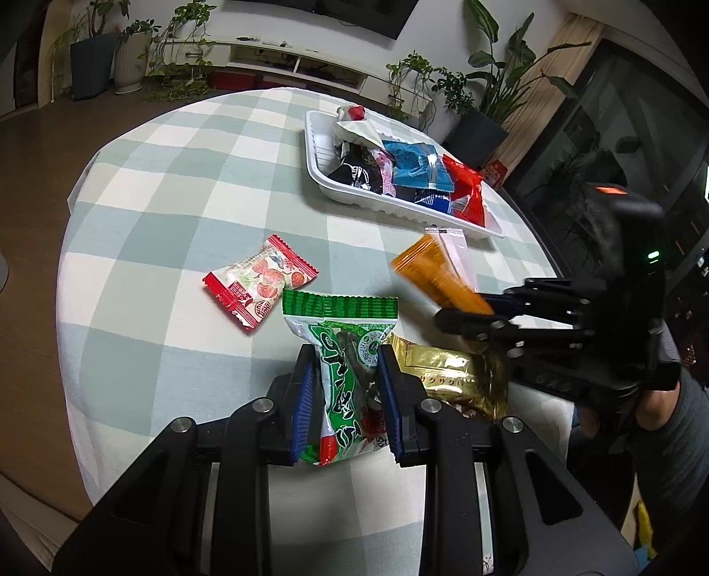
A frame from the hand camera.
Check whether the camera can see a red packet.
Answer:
yes
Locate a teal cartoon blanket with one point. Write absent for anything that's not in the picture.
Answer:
absent
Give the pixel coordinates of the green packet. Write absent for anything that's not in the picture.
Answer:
(344, 377)
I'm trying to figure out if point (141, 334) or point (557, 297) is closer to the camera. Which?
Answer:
point (141, 334)
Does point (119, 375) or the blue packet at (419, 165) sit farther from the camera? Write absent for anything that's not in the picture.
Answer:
the blue packet at (419, 165)
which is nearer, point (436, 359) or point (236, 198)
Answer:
point (436, 359)
